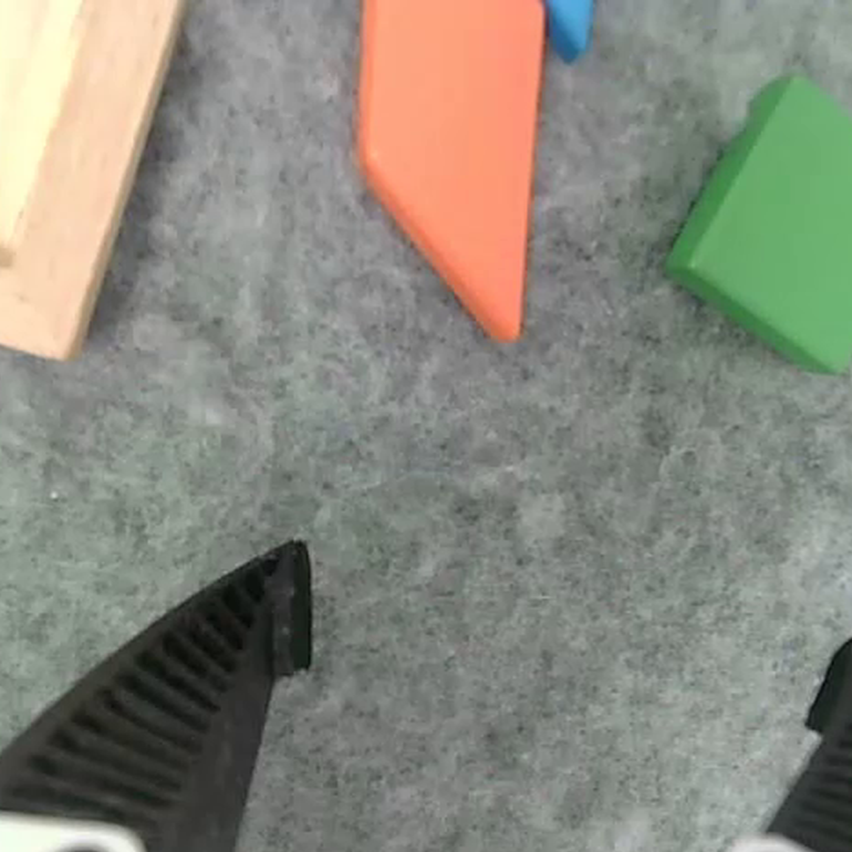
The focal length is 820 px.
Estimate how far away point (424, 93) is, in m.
0.117
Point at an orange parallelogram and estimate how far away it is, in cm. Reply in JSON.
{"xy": [460, 128], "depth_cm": 11.9}
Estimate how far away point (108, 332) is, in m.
0.119
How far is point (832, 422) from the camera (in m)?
0.152
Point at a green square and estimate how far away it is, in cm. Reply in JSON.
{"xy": [809, 219], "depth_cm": 13.3}
